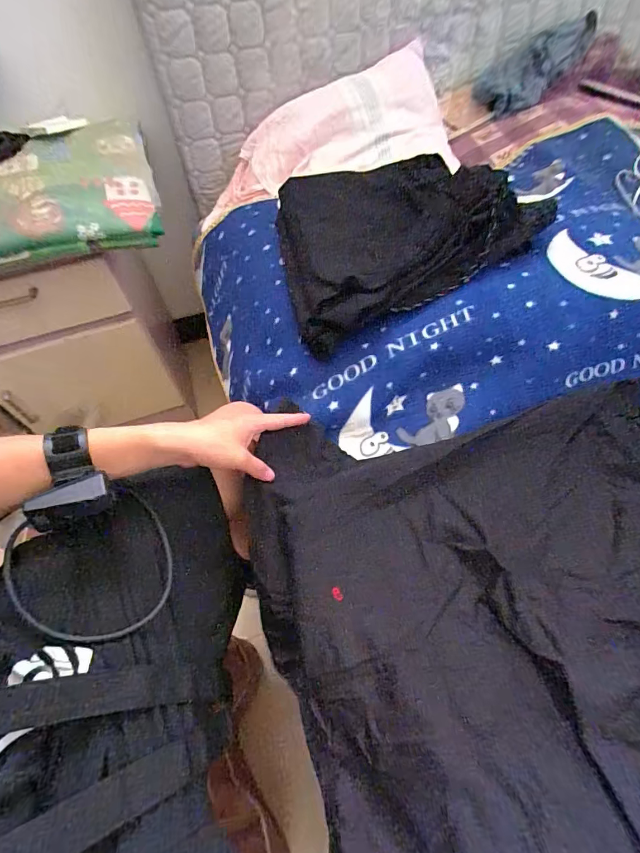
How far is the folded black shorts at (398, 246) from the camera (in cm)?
63.9
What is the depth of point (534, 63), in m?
0.985
